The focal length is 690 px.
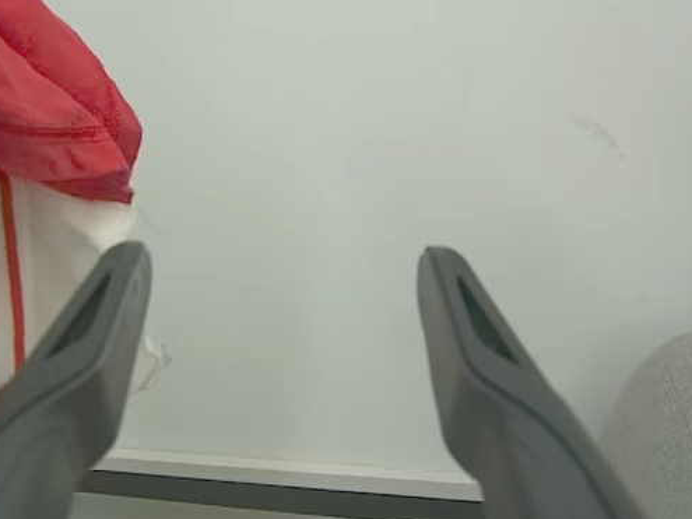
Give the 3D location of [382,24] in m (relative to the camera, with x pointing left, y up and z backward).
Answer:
(-0.030, 0.192, -0.549)

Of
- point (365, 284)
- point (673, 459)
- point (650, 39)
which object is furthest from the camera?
point (365, 284)

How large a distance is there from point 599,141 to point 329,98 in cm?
22.4

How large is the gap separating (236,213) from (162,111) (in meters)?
0.12

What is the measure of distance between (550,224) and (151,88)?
37.5cm

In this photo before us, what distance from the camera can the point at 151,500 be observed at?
84.0 centimetres

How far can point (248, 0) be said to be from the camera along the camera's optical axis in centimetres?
55.6

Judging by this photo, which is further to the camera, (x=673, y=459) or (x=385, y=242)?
(x=385, y=242)

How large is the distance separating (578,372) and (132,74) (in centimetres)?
49.5

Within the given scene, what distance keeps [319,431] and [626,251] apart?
36.2 centimetres

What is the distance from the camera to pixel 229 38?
1.884ft

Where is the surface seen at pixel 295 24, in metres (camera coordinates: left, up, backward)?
(0.042, 0.198, -0.560)

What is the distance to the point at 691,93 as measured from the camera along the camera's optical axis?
0.54m

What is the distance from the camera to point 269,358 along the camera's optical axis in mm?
725

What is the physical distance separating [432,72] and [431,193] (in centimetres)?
10.9

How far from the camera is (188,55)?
1.927 feet

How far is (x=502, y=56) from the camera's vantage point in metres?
0.55

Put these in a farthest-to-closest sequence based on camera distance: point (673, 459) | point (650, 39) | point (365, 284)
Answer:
point (365, 284) → point (650, 39) → point (673, 459)

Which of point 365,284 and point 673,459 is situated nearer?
point 673,459

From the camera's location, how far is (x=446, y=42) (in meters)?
0.55

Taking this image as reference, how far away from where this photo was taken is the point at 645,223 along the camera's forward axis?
592 mm

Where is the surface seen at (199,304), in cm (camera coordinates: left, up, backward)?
(15.1, -4.6, -70.8)

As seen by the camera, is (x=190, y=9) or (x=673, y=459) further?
(x=190, y=9)
